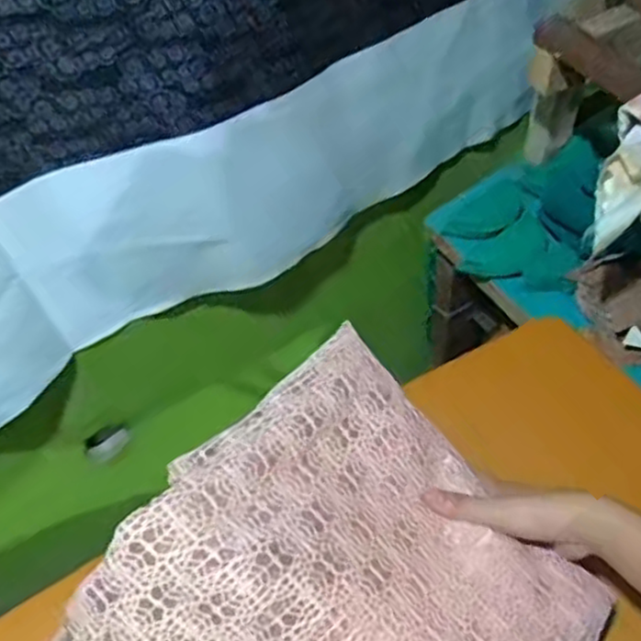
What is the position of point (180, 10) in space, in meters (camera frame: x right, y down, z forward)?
(-0.110, -0.254, 0.637)

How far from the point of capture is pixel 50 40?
0.617m

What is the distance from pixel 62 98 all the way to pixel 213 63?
0.428 ft

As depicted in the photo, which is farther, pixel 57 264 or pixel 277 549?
pixel 57 264

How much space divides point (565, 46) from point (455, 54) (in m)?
0.153

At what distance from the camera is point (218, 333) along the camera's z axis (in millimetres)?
1018

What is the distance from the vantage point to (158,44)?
2.133 ft

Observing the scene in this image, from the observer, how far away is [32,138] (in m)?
0.661

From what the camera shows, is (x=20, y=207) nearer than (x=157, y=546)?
No

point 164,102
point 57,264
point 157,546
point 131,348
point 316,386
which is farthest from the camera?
point 131,348

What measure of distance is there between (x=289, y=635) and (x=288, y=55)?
1.731 feet

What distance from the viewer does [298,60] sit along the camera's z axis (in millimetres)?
713

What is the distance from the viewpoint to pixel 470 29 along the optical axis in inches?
33.92

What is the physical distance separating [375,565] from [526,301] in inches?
20.98

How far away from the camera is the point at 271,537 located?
1.361 ft

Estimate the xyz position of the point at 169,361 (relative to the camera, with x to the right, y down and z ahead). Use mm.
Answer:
(-202, 61, 1019)

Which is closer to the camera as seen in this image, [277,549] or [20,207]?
[277,549]

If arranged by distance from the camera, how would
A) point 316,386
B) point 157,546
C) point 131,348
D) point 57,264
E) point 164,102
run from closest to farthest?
point 157,546, point 316,386, point 164,102, point 57,264, point 131,348

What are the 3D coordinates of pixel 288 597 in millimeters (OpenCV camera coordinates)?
(-17, 160, 401)

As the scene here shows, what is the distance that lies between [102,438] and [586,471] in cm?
68.5

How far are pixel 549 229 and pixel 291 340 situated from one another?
40.1cm

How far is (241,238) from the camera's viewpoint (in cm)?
84.1

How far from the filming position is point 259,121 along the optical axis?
77.8 cm
